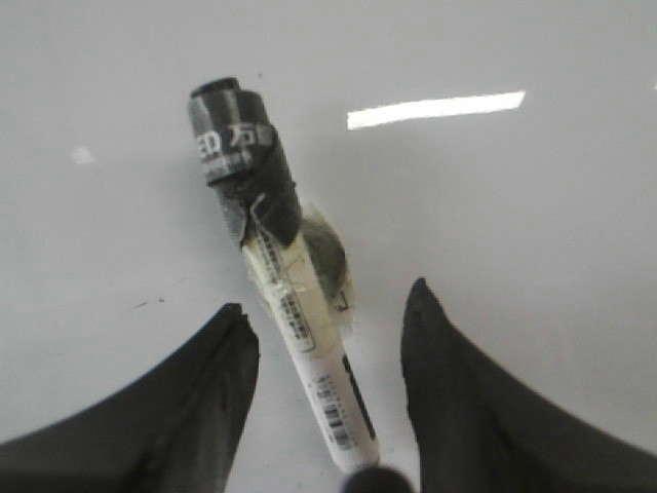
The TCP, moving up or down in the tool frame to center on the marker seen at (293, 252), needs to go two centimetres up.
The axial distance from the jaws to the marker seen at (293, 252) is two centimetres.
